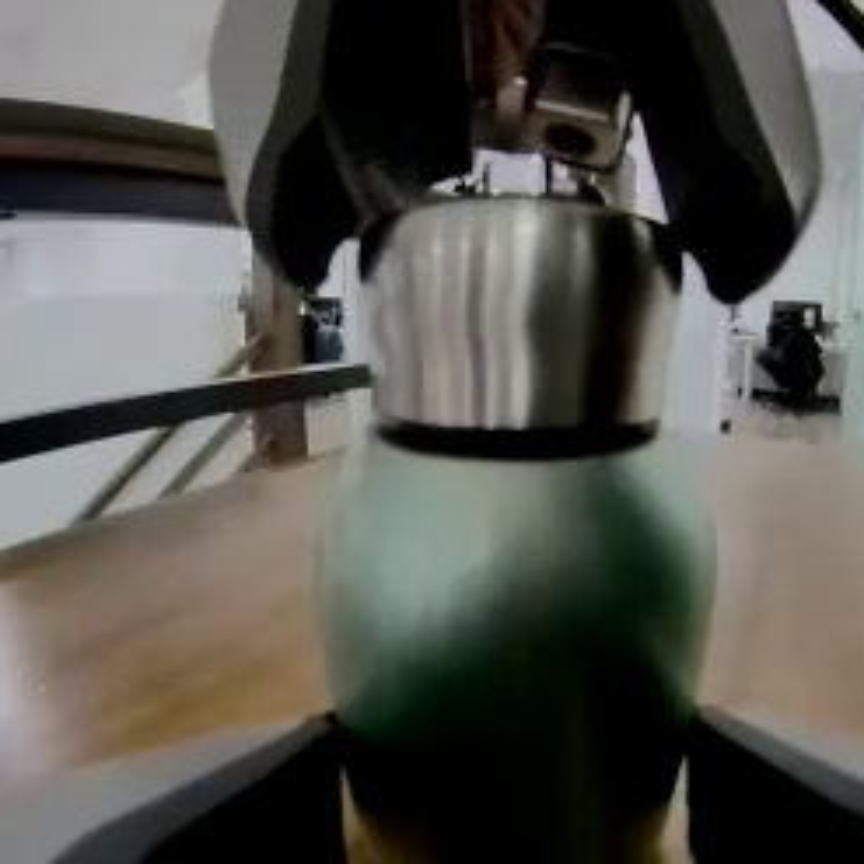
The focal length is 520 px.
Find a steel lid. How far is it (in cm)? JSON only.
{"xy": [512, 323], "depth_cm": 7.1}
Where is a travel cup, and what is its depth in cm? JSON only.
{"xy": [512, 596], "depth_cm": 7.3}
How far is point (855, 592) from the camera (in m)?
0.214
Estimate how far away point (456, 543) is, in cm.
7.3
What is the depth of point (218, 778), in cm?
7.1
